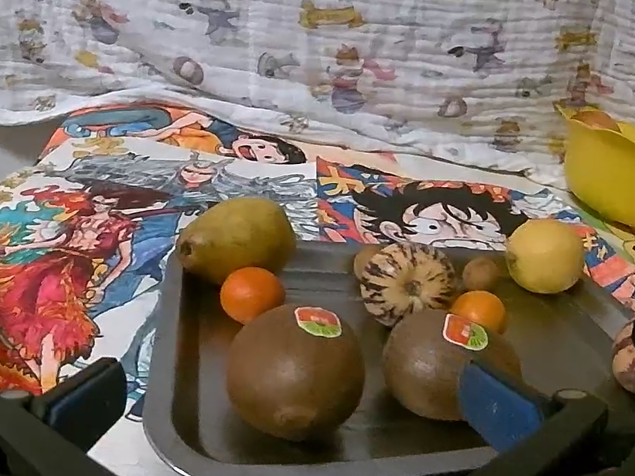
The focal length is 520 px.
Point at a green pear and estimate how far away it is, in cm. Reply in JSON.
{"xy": [235, 239], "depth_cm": 28.7}
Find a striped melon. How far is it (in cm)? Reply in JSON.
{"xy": [404, 282], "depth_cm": 27.6}
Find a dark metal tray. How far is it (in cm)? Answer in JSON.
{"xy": [557, 360], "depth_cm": 27.9}
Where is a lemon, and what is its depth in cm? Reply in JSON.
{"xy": [545, 255], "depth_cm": 33.2}
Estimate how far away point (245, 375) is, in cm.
19.0
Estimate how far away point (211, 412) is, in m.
0.22
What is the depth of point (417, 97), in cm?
58.2
